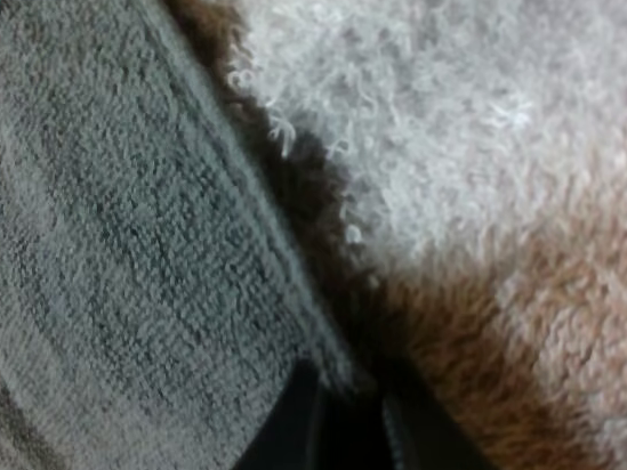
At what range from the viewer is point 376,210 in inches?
4.06

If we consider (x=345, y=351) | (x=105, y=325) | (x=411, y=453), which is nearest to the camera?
(x=411, y=453)

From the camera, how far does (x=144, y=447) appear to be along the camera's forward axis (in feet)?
0.55

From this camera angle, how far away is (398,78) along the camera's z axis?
3.90 inches

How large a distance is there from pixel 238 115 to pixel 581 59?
2.13 inches

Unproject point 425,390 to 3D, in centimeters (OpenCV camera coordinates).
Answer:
(1.5, 2.1, 9.2)

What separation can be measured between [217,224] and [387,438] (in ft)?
0.18

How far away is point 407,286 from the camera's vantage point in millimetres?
103

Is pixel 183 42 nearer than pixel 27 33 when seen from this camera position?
Yes

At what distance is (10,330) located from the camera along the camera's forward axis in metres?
0.18

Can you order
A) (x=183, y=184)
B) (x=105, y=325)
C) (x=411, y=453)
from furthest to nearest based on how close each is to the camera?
(x=105, y=325) → (x=183, y=184) → (x=411, y=453)

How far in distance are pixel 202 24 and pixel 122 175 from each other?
0.116 feet

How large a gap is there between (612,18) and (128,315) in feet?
0.36

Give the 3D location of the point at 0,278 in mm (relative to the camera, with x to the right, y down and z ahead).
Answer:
(-79, 11, 178)

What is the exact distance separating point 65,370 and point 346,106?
0.366 feet

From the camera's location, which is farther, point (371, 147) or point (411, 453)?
point (371, 147)

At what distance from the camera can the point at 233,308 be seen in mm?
128

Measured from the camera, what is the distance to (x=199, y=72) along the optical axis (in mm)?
115

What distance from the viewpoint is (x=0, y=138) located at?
0.16m

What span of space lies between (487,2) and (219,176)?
0.05 m

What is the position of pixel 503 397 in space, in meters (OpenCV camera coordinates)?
(0.028, 0.024, 0.103)

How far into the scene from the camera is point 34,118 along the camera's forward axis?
14.8cm

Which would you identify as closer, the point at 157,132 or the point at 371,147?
the point at 371,147
